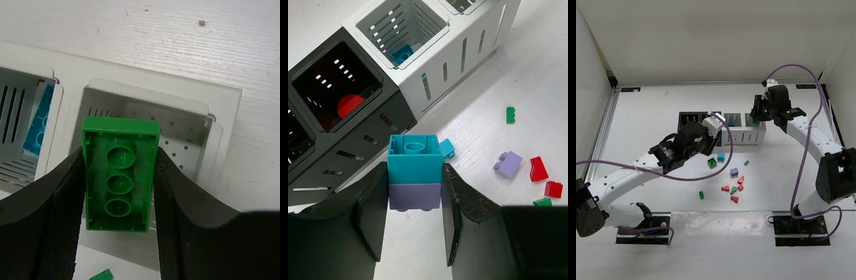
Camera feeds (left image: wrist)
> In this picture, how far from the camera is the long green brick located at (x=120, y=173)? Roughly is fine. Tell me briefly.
Approximately 13 centimeters.
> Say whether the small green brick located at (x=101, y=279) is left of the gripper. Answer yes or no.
Yes
